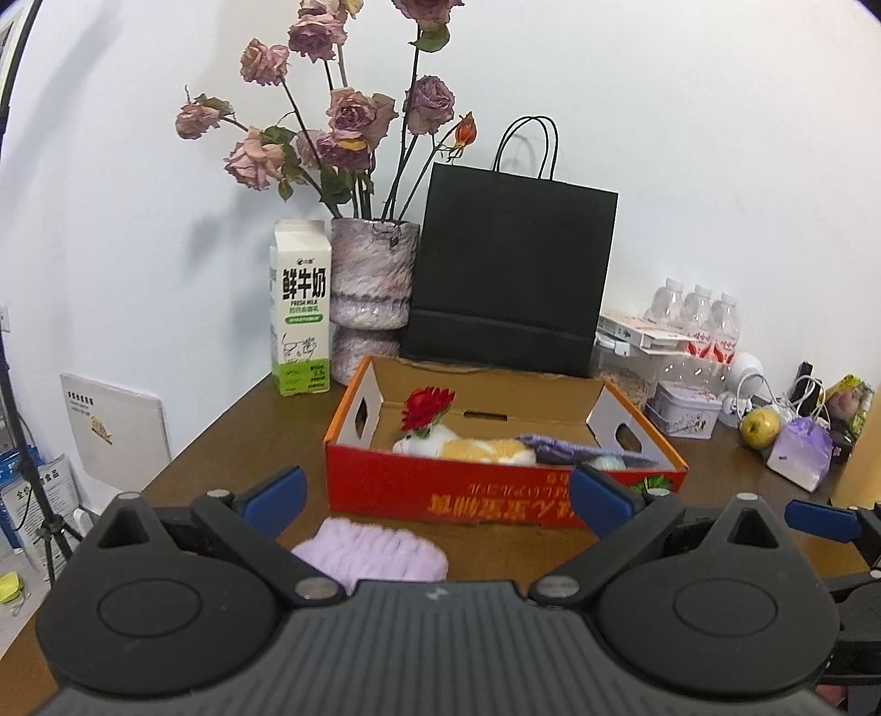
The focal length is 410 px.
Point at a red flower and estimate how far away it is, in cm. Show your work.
Position in the image: (427, 407)
Opposite edges: (408, 398), (439, 421)
Span in the image = √((439 − 408)² + (421 − 398)²) = 39 px
Physical span ≈ 3.8 cm
Depth = focal length × physical span / span in the image = 410 × 3.8 / 39 = 39.9 cm
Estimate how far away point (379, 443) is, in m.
0.45
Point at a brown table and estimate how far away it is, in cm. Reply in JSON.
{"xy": [232, 446], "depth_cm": 40.3}
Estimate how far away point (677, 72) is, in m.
0.48
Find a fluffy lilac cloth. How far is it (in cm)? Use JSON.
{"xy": [369, 551], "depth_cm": 24.4}
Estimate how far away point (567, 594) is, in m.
0.06
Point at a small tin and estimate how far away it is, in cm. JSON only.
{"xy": [686, 409], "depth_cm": 53.3}
